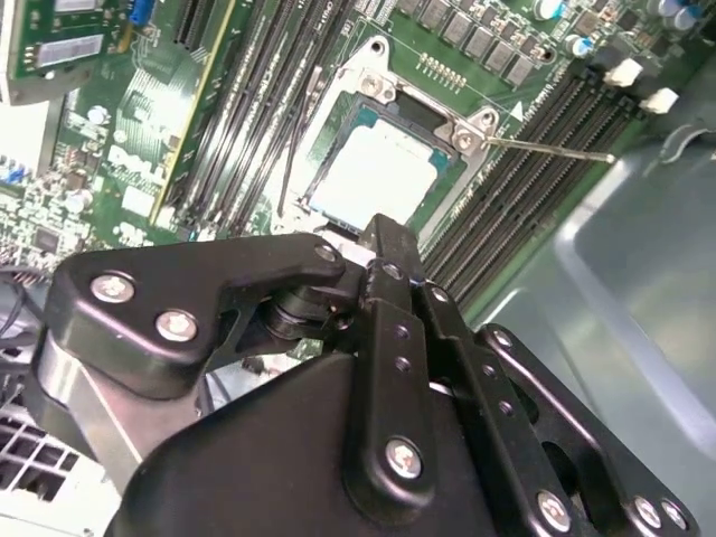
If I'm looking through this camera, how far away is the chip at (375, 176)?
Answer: The chip at (375, 176) sits about 7.9 in away.
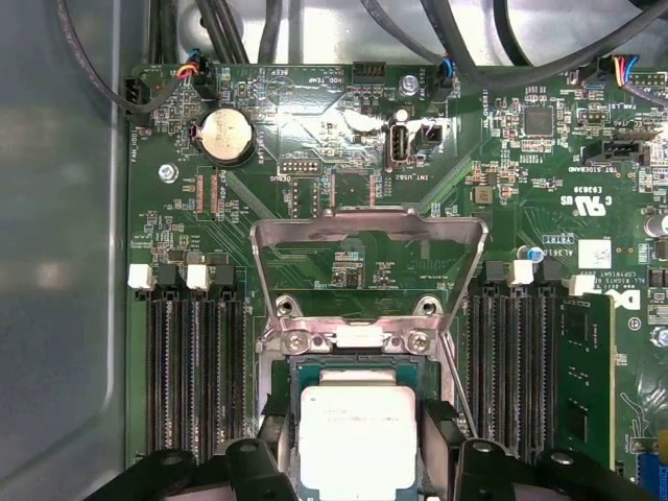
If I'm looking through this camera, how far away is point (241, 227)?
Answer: Point (241, 227) sits about 6.4 in away.
